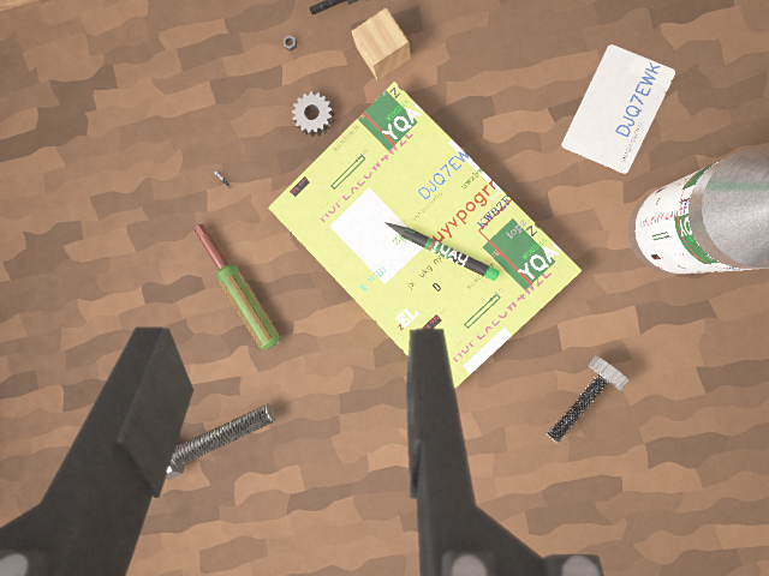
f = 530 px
Q1. Looking at the image, is the bolt seen at 219,438 situated on the gripper's left or right?
A1. left

Q2. Along the tool's pointing axis, how far past the tip is the bolt seen at 219,438 in centimetres?
A2. approx. 14.9 cm

Q3. Does the bolt seen at 588,395 lie closer than 18 cm to the tips of the claw?
A3. no

Q4. I need the distance from the fingertips to the bolt seen at 222,179. In centimetres, please.
A4. approx. 35.2 cm

Q5. Along the gripper's pointing direction, how far is the fingertip plane from the bottle seen at 708,219 in centimetres?
A5. approx. 16.3 cm

Q6. Is the gripper currently to the right of the pen seen at 446,251, so that it must move left?
A6. no

